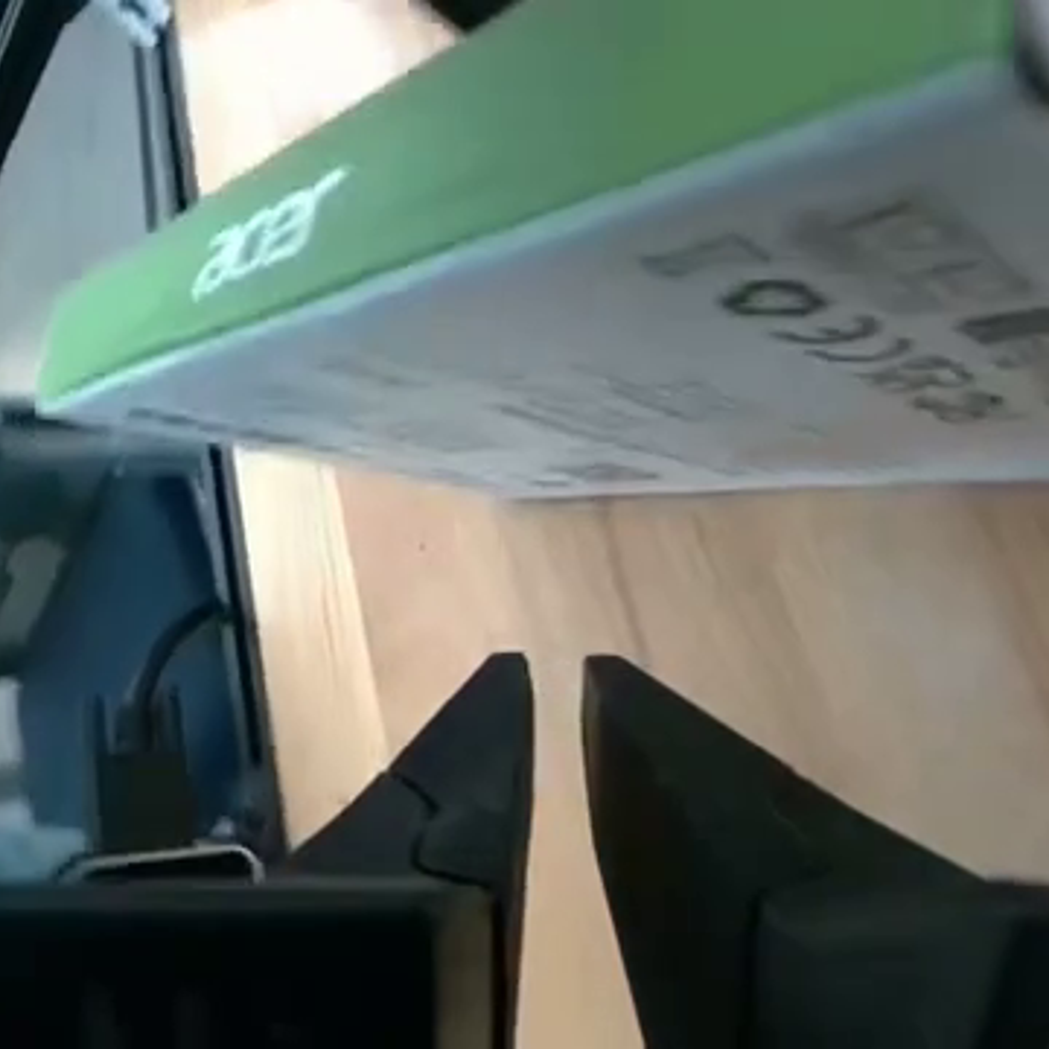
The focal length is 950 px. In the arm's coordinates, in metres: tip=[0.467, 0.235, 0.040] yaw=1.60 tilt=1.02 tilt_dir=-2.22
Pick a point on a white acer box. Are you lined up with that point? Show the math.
White acer box: at (724, 243)
Going straight down, the gripper lands at: (758, 697)
Offset right in the image: about 0.050 m, ignoring height (the point only appears left of the landing spot because of the viewpoint)
Offset up in the image: about 0.024 m
Image right, in the arm's axes = (cos(yaw), sin(yaw)) = (cos(1.60), sin(1.60)) = (-0.029, 1.000)
Image up, in the arm's axes = (-sin(yaw), cos(yaw)) = (-1.000, -0.029)
Move = offset right * image right + offset up * image up = 0.050 * (-0.029, 1.000) + 0.024 * (-1.000, -0.029) = (-0.025, 0.049) m
Goal = tip + move = (0.467, 0.235) + (-0.025, 0.049) = (0.442, 0.284) m
Length of the move = sqrt((-0.025)^2 + 0.049^2) = 0.055 m
Lined up (within 0.02 m)? 0.055 >= 0.02, so no
